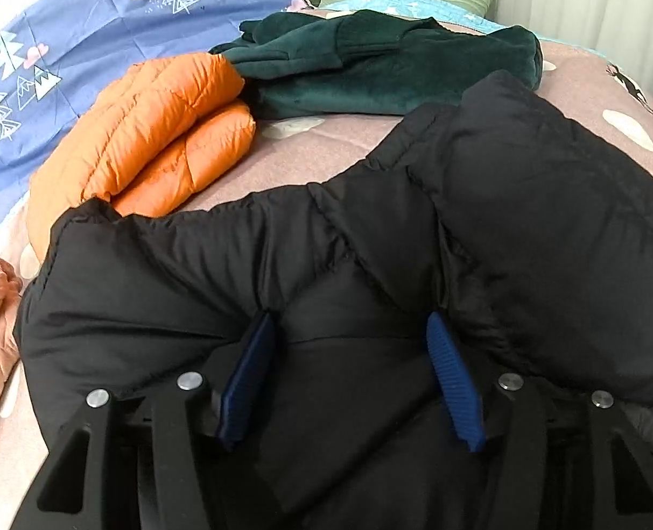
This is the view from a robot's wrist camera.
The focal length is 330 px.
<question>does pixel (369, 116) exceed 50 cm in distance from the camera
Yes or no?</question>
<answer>no</answer>
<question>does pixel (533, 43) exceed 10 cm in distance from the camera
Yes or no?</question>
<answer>yes</answer>
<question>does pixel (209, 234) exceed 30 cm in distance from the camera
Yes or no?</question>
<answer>no</answer>
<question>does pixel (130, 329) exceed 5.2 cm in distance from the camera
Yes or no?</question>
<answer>yes</answer>
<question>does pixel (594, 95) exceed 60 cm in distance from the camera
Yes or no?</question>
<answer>no</answer>
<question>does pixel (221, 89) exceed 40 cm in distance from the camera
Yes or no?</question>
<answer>no</answer>
